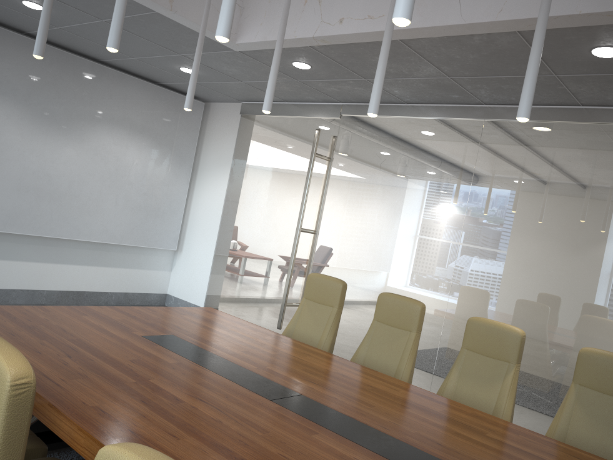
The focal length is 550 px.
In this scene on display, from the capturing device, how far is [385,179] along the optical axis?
22.6ft

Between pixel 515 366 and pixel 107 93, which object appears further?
pixel 107 93

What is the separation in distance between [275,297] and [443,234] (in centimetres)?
265

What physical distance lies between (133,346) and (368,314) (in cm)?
387

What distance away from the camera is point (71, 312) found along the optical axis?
3.95 m

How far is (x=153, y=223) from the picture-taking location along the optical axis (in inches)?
345

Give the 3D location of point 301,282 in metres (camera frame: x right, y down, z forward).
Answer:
(-0.07, 0.71, 7.54)

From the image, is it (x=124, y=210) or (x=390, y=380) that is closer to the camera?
(x=390, y=380)

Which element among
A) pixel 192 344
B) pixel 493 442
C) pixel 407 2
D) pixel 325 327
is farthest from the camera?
pixel 325 327

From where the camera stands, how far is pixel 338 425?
274 cm

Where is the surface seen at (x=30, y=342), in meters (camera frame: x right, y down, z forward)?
(-1.54, 0.63, 3.10)

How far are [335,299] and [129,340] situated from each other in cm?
200

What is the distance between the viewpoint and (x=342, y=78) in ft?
20.3

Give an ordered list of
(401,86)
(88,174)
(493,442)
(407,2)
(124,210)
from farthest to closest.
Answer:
(124,210)
(88,174)
(401,86)
(493,442)
(407,2)

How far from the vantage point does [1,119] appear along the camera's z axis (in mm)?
6866

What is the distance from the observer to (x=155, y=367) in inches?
122

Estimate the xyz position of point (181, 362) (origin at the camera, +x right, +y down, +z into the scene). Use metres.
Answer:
(-0.74, 0.78, 3.27)

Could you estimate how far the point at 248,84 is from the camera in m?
7.38

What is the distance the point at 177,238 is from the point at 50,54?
333cm

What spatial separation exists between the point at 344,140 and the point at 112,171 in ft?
11.2

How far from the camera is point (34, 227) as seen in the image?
738cm

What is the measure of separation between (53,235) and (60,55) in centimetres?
240
